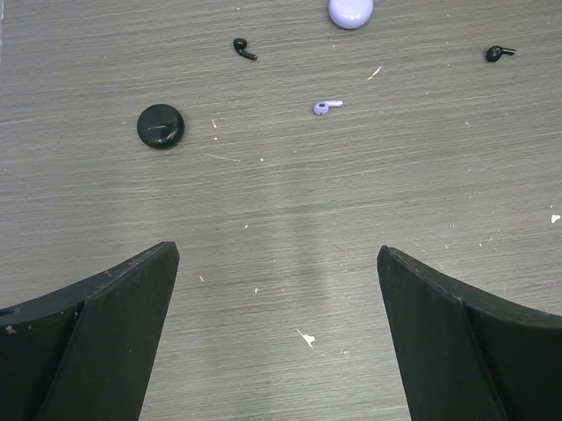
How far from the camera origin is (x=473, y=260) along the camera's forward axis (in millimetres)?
343

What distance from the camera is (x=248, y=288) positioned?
0.344m

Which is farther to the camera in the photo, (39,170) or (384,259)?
(39,170)

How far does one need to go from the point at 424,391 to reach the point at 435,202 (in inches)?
11.21

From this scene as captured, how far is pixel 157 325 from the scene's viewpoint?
12.6cm

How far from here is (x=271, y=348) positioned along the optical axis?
1.096ft

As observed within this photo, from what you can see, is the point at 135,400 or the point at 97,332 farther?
the point at 135,400

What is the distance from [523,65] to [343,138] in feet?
0.716

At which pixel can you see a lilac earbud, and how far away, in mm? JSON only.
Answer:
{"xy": [327, 107], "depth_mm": 363}

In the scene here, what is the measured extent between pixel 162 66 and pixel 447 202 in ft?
1.127

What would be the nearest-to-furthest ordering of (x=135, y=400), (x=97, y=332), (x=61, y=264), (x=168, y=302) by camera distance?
(x=97, y=332) → (x=135, y=400) → (x=168, y=302) → (x=61, y=264)

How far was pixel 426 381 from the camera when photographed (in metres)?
0.100

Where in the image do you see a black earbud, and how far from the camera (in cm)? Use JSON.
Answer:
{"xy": [241, 47], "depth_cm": 38.3}

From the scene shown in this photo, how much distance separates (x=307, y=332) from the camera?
335 mm

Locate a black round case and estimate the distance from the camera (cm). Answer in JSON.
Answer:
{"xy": [160, 125], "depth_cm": 35.3}

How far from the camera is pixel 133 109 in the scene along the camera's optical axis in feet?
1.240

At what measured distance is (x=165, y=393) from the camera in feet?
1.082

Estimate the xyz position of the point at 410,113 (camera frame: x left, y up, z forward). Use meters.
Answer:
(-0.140, 0.106, 0.370)

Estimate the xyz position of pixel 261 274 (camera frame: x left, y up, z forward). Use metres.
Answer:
(0.020, -0.063, 0.346)

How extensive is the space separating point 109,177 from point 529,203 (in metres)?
0.441
